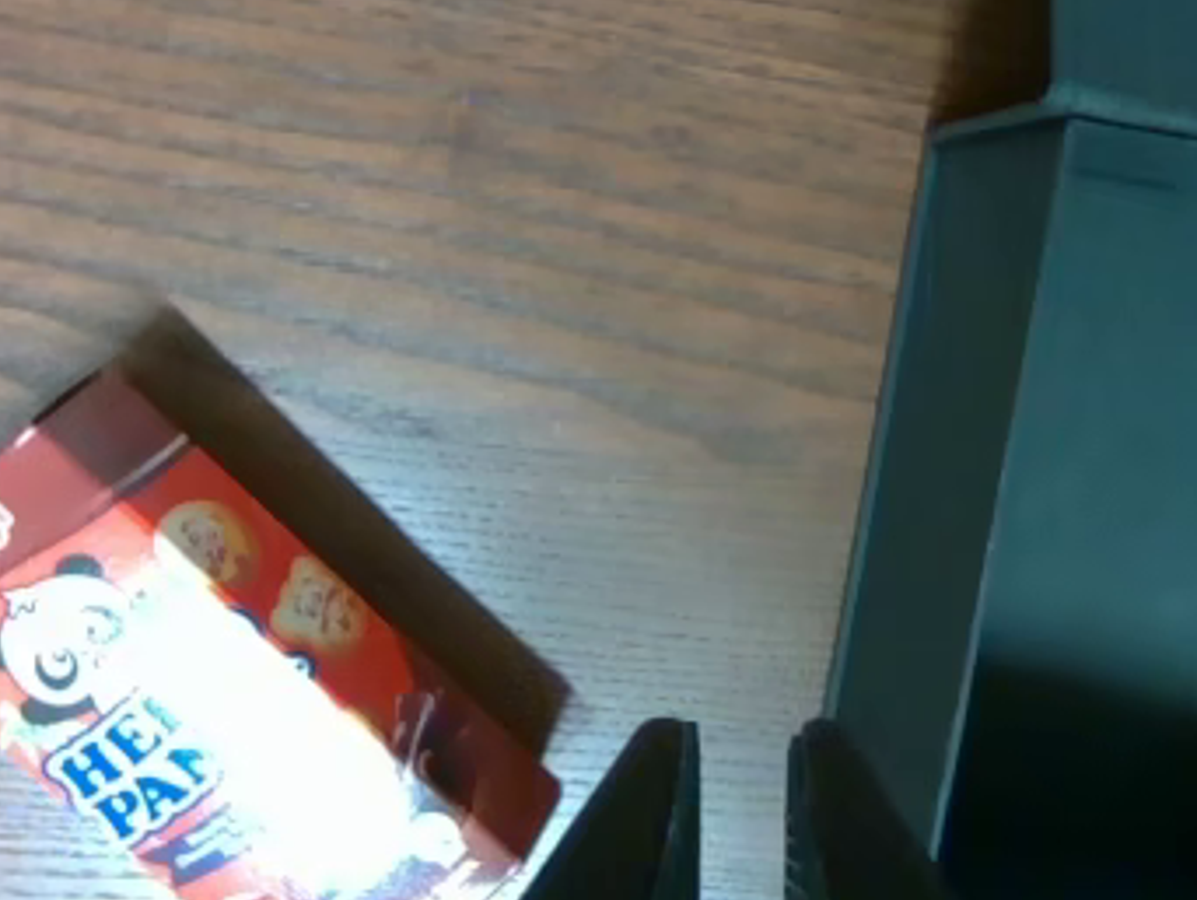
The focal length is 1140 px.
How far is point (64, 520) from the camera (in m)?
0.23
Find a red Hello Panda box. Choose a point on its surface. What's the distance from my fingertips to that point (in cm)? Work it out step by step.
Where the fingertips would meet: at (724, 776), depth ≈ 9.5 cm
Red Hello Panda box: at (110, 611), depth ≈ 23.5 cm
Ahead = object depth - fingertip depth = 23.5 - 9.5 = 14.0 cm
Right of the fingertips ≈ -12.9 cm
Down from the fingertips ≈ 1.6 cm
Total distance = sqrt(ahead^2 + right^2 + down^2) = sqrt(14.0^2 + (-12.9)^2 + 1.6^2) = 19.1 cm
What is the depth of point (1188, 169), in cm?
24.4
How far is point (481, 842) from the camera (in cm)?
25.1
